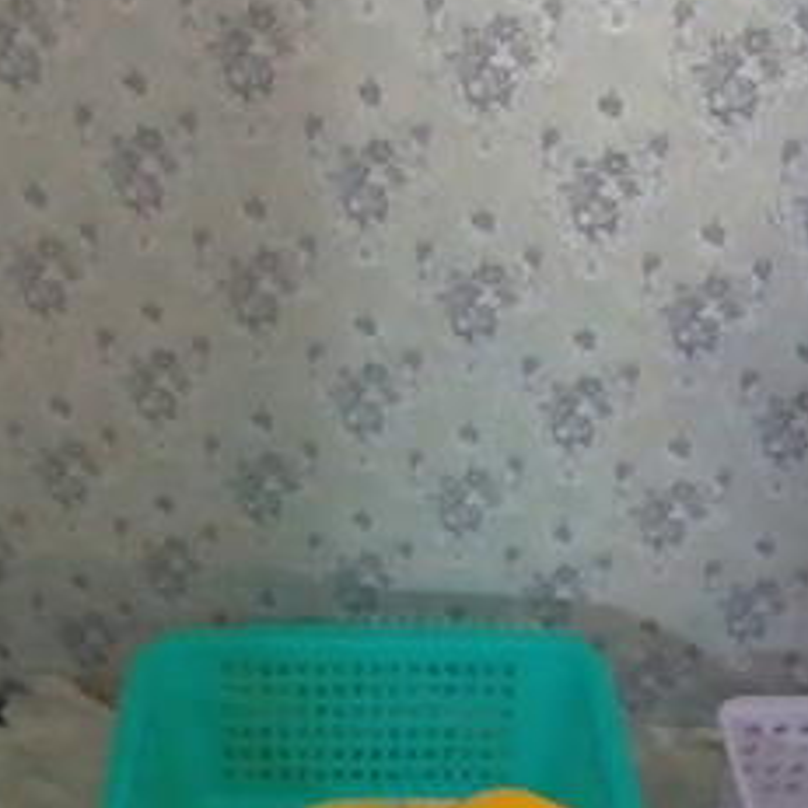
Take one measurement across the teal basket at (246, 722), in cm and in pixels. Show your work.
Actual size ≈ 26.6 cm
Edge pixels: (109, 762), (625, 729)
Size in pixels = √((625 - 109)² + (762 - 729)²) = 517 px
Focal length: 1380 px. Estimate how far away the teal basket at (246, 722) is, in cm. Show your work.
Depth = focal length × actual size / size in pixels = 1380 × 26.6 / 517 = 71.0 cm
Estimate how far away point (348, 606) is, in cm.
83.6
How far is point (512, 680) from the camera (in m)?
0.776
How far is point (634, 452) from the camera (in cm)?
76.2
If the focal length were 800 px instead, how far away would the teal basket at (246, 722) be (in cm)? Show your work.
Depth = focal length × actual size / size in pixels = 800 × 26.6 / 517 = 41.2 cm
